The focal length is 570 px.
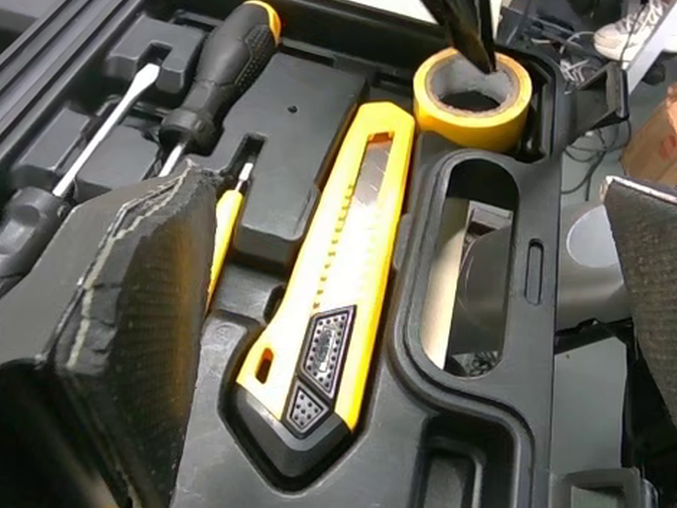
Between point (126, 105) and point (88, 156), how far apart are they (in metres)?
0.028

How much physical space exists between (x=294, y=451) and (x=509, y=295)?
7.8 centimetres

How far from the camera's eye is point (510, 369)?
0.522 feet

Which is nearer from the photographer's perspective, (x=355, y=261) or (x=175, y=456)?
(x=175, y=456)

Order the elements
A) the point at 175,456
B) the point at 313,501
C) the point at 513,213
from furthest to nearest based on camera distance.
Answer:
the point at 513,213 > the point at 313,501 > the point at 175,456

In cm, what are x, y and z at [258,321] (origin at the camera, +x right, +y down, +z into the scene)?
(-2.5, 2.1, 18.0)

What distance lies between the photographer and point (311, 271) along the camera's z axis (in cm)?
18.0

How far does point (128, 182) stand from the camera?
0.190 meters

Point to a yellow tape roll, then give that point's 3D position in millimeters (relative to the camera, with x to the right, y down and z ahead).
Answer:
(470, 127), at (50, -48, 210)

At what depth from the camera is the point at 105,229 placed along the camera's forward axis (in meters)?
0.070

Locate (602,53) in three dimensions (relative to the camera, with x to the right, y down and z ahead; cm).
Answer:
(62.2, -47.1, 127.2)

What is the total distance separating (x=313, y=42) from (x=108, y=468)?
0.221m

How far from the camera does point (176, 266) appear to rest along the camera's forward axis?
0.257 ft

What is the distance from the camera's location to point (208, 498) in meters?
0.146

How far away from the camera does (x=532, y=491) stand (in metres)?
0.147

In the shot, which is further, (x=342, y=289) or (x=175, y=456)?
(x=342, y=289)

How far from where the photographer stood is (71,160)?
19.4 cm

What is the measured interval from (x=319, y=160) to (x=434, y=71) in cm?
6.4
